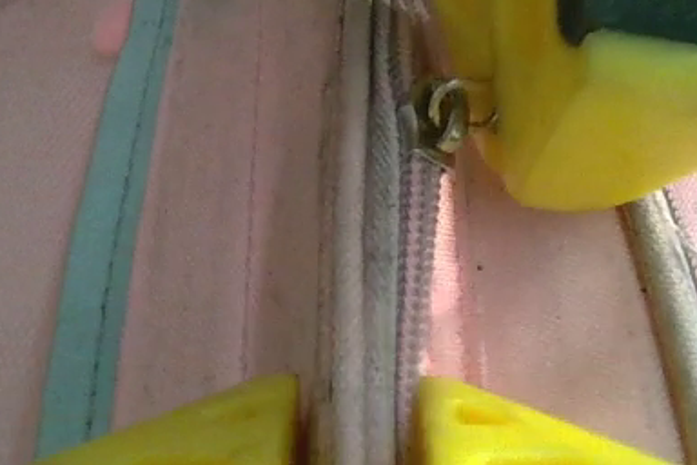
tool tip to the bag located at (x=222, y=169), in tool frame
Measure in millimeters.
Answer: 24 millimeters to the left, 11 millimeters up and 47 millimeters forward
